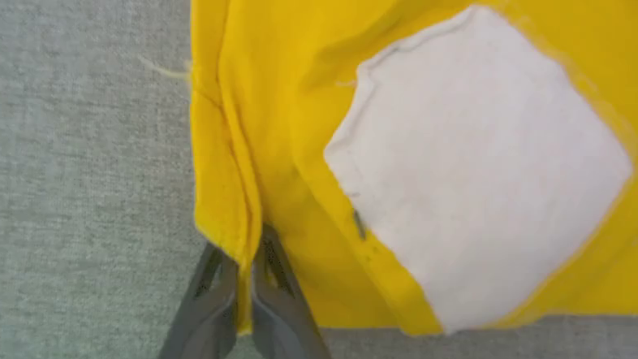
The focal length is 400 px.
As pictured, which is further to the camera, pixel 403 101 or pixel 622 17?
pixel 622 17

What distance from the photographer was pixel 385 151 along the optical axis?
0.095m

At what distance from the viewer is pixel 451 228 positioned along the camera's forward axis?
0.091 metres

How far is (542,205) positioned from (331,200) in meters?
0.048

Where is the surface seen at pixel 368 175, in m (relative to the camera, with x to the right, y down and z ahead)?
(0.011, -0.001, 0.093)

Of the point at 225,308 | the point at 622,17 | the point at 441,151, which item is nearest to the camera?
the point at 225,308

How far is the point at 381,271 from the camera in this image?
0.087 metres

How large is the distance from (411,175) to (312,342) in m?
0.044

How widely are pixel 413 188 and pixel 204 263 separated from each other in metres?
0.049

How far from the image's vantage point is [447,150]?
9.7 centimetres

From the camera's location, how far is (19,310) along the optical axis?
8.2 cm

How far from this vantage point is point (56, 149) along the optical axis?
0.089m

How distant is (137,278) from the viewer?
89 millimetres

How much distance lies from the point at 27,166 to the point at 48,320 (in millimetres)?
37

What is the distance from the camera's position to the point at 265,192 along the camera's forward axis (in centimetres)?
9.4

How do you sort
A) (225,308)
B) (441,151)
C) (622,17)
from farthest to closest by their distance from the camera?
(622,17) → (441,151) → (225,308)

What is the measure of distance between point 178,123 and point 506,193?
0.258ft

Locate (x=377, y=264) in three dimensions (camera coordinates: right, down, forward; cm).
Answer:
(1.2, 1.8, 8.8)

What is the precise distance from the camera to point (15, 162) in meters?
0.087

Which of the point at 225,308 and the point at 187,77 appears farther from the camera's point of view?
the point at 187,77

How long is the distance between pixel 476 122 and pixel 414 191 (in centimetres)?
2.3

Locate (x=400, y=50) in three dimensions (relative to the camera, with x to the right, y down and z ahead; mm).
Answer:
(20, -32, 104)
